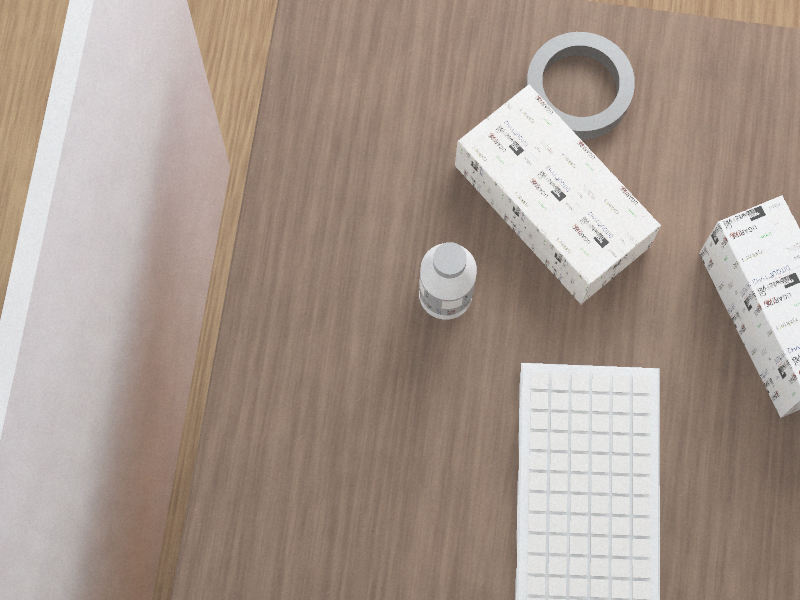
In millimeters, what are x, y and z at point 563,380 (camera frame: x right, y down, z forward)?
(153, 75, 1550)

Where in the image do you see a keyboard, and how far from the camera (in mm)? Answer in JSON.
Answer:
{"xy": [588, 483], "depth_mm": 1526}

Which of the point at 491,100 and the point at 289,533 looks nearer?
the point at 289,533

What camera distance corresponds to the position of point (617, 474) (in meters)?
1.529

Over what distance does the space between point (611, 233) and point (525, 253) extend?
0.100 meters

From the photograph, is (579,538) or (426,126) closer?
(579,538)

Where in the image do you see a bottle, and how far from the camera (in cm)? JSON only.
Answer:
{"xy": [447, 280], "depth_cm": 149.3}

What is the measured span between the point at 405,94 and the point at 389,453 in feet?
1.185

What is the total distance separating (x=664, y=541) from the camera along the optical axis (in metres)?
1.526

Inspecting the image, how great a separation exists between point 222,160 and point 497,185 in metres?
0.785

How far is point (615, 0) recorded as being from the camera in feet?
7.928

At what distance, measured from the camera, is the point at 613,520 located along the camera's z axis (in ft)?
4.968

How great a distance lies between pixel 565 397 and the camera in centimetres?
154.6

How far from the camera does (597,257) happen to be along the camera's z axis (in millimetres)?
1531

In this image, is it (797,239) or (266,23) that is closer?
(797,239)

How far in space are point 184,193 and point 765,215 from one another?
0.763m

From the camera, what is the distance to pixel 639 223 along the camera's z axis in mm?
1541

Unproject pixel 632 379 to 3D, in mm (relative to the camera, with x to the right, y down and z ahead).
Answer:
(218, 74, 1554)

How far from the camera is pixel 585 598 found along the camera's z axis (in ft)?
4.913
